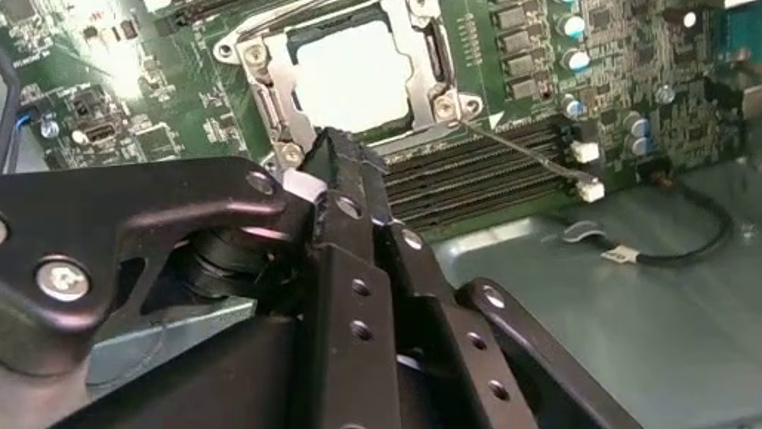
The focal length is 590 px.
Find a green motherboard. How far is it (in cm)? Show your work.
Location: (188, 2)
Endpoints: (3, 42), (713, 42)
Size in pixels = 713 − 3 = 710 px
Real size ≈ 29.9 cm
Depth = focal length × real size ÷ size in pixels = 590 × 29.9 ÷ 710 = 24.8 cm
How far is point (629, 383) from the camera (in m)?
0.191
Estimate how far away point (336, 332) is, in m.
0.079
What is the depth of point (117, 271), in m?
0.075
